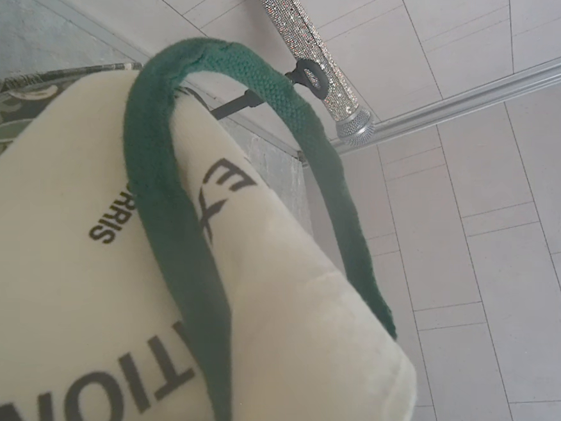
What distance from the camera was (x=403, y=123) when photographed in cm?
93.6

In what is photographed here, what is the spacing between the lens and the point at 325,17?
59.5cm

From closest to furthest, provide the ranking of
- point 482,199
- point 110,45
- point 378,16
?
point 110,45, point 378,16, point 482,199

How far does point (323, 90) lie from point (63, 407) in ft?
1.56

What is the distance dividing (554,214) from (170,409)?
90.0cm

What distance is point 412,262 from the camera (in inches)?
37.31

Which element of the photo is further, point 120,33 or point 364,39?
point 364,39

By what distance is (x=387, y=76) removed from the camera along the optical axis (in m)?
0.78

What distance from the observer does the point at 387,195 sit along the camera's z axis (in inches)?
38.60

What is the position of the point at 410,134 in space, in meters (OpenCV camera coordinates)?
(0.282, -0.157, 0.959)

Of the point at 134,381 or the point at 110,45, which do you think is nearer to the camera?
the point at 134,381

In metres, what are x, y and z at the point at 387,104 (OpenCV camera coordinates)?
(0.215, -0.202, 0.883)

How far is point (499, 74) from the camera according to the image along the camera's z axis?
83.1 cm

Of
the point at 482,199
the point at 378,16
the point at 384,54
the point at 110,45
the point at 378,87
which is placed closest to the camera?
the point at 110,45

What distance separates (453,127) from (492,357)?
1.408 ft

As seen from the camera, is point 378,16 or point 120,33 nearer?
point 120,33

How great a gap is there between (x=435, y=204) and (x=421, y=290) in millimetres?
171

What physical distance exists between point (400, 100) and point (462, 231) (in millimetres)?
277

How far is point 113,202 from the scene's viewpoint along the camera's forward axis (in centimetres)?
12.4

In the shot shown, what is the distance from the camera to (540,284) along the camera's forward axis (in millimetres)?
839

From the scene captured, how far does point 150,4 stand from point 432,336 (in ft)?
2.58

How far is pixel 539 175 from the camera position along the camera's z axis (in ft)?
2.77

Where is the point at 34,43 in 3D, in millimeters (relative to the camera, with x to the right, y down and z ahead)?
(-254, -161, 417)
